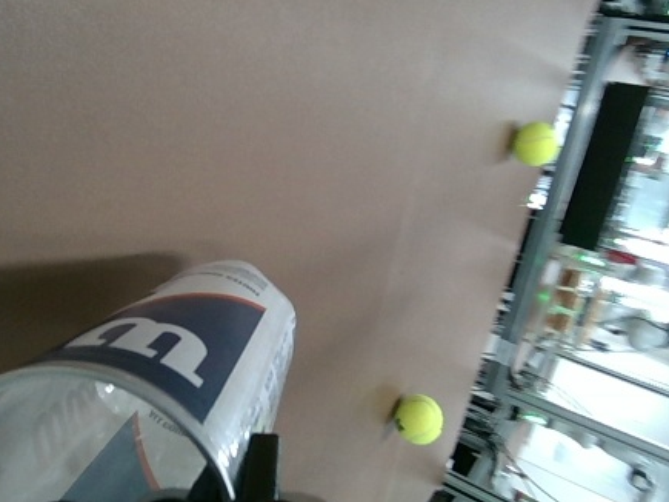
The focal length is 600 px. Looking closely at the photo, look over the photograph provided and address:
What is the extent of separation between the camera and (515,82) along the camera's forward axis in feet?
2.85

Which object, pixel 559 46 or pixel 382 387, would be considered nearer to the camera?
pixel 382 387

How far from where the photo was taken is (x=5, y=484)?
0.528 feet

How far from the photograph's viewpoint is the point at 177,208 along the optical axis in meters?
0.30

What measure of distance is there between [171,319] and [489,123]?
2.317 feet

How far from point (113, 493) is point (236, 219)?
197 mm

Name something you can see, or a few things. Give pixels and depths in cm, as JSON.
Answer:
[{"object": "can", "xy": [171, 353], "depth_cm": 15.4}]

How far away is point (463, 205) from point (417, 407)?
282 millimetres

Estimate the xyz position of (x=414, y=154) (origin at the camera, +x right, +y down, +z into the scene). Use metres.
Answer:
(0.077, -0.094, 0.595)

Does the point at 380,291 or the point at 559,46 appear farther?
the point at 559,46

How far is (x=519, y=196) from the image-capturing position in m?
1.18

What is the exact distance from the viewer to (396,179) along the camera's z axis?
56.9 centimetres

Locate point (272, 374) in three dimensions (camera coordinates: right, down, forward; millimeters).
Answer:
(-21, 42, 202)

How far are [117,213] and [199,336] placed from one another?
12.1 cm

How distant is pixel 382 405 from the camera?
77.7 cm

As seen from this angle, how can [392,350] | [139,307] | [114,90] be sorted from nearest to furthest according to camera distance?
[139,307] < [114,90] < [392,350]

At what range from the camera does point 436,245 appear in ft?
2.51

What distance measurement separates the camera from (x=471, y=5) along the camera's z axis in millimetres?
605
